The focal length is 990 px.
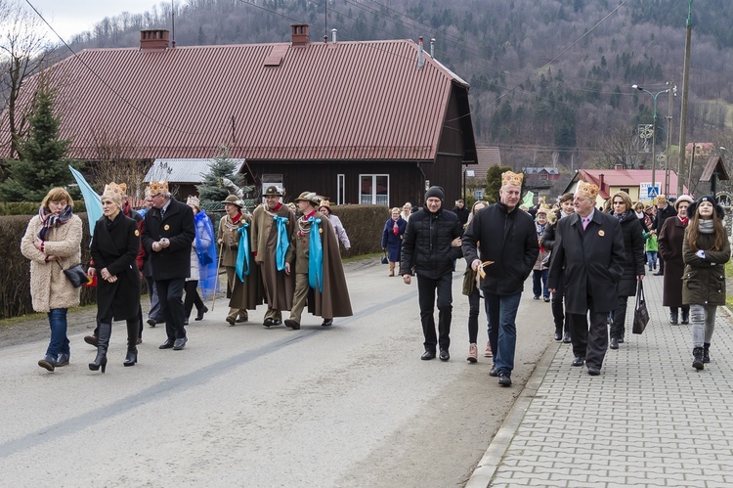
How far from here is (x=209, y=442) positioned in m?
7.15

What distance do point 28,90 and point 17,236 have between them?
110ft

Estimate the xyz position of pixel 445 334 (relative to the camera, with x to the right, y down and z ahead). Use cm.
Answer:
(87, 101, 1102)

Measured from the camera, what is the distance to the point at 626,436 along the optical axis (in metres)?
7.26

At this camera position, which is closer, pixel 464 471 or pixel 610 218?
pixel 464 471

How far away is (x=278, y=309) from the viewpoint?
13.7m

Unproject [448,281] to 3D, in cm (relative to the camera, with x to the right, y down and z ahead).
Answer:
(89, 40, 1083)

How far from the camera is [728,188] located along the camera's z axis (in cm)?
6062

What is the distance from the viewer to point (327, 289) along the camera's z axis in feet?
44.8

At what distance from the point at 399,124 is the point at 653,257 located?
18.0 metres

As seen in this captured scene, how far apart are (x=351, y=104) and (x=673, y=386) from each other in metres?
36.6

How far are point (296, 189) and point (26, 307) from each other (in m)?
29.7

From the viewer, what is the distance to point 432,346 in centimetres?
1108

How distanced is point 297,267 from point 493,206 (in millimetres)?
4304

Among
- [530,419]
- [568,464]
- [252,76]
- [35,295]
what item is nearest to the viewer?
[568,464]

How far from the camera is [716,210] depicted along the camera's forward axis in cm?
1066

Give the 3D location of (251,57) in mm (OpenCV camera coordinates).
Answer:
(-5690, -9250, 49281)

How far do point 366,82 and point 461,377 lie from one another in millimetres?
36967

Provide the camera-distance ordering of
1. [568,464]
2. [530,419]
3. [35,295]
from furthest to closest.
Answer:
[35,295], [530,419], [568,464]

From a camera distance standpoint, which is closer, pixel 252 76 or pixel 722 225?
pixel 722 225

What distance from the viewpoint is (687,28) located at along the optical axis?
2839 cm

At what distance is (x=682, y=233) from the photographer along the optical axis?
44.2 ft
